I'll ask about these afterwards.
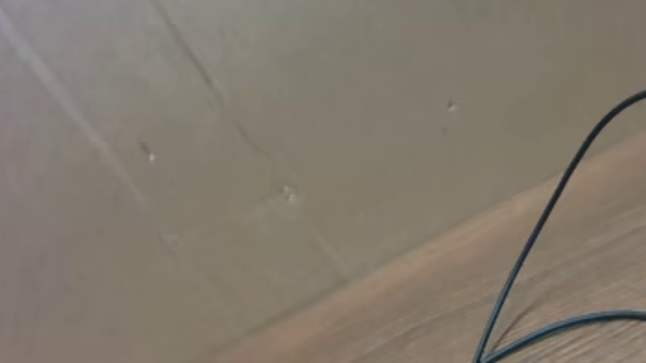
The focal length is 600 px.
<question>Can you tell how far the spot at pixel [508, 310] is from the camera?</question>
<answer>43.8 centimeters.</answer>
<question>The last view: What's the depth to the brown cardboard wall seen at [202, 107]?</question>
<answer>63.4 centimeters.</answer>
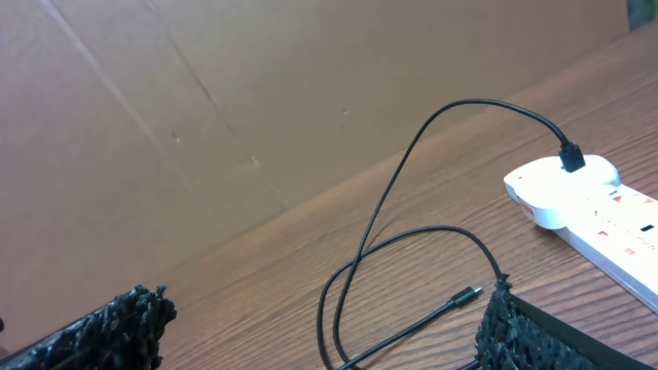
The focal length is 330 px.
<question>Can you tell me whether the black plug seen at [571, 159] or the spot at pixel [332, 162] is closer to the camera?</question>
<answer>The black plug seen at [571, 159].</answer>
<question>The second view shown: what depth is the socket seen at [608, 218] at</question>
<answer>26.0 centimeters.</answer>
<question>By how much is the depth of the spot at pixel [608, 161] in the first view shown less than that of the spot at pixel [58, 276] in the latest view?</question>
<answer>18.8 centimeters.</answer>
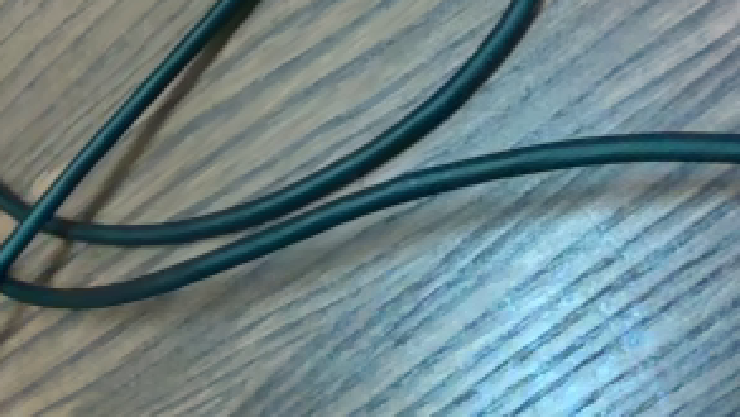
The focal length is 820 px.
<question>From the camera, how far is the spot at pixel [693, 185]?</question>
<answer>15.0 centimeters.</answer>
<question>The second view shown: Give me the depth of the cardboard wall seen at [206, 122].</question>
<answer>60.5 centimeters.</answer>
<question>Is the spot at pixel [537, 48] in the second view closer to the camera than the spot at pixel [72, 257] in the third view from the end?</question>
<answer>Yes.</answer>
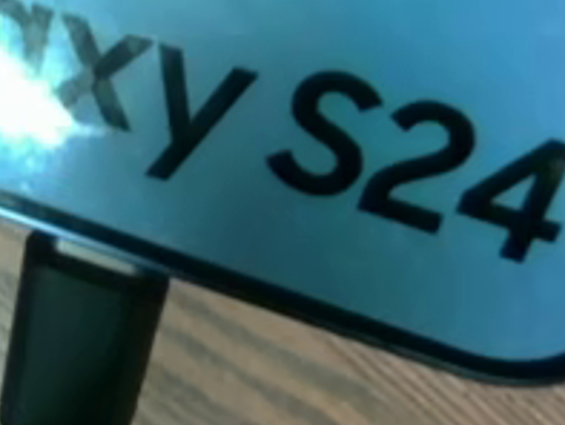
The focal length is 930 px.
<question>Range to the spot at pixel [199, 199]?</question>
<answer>6.9 centimeters.</answer>
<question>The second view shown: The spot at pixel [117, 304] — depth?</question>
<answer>7.9 centimeters.</answer>
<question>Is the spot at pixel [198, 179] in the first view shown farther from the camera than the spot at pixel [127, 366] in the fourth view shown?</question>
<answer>Yes.</answer>
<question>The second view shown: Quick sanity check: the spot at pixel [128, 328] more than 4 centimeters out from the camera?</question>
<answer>Yes.</answer>
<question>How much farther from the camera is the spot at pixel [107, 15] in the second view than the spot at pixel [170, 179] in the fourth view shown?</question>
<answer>46.8 centimeters.</answer>
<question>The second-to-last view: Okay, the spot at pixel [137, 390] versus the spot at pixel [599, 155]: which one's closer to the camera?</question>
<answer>The spot at pixel [599, 155].</answer>
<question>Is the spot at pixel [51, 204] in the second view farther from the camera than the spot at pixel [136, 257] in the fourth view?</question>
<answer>Yes.</answer>
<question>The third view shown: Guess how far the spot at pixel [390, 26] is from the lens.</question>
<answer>17.5 centimeters.</answer>
